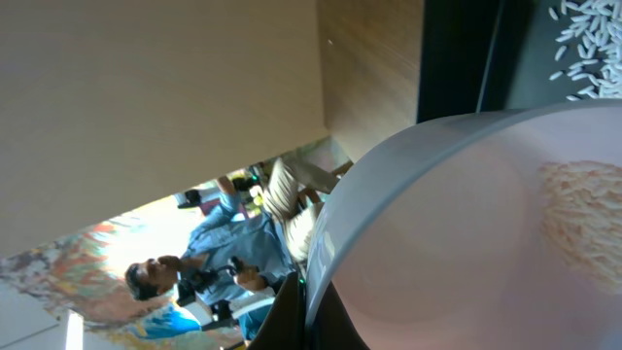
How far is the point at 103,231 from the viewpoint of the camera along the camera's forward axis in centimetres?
263.0

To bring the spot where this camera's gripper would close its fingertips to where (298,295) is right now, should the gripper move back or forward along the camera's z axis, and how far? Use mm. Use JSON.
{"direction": "back", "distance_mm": 19}

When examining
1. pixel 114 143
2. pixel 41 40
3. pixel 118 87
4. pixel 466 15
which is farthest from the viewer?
pixel 114 143

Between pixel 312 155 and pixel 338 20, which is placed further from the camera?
pixel 312 155

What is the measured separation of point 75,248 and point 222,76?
118.49 inches

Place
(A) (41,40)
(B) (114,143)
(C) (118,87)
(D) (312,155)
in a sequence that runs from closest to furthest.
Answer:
(A) (41,40)
(C) (118,87)
(B) (114,143)
(D) (312,155)

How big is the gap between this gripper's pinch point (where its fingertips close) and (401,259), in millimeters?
51

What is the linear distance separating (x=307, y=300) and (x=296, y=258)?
1.522 metres

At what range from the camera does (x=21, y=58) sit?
287 millimetres

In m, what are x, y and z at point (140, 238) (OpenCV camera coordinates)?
(-1.536, 0.563, 2.802)

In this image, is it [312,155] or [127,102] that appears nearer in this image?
[127,102]

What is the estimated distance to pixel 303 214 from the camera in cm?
152.0

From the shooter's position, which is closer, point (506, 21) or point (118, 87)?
point (506, 21)

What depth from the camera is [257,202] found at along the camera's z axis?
1964 millimetres

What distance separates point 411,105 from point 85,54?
31.5 cm

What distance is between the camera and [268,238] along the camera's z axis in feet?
5.352

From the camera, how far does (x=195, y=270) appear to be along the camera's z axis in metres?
1.074

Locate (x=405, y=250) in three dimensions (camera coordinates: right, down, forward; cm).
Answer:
(3.8, 3.1, 12.9)

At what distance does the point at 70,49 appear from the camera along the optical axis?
29.9 cm

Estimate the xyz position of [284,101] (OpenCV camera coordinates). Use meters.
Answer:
(-0.039, -0.103, 0.439)

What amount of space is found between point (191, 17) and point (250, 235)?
1426mm

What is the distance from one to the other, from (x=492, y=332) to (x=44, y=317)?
3771 millimetres

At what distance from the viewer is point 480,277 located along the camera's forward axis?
137 mm

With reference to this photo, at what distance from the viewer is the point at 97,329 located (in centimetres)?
318.9

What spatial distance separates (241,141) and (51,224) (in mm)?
256

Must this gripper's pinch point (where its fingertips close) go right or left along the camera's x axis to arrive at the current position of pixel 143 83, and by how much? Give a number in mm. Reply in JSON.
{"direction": "left", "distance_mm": 185}

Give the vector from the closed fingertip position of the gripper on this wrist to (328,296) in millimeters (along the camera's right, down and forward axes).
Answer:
(5, -5, -20)
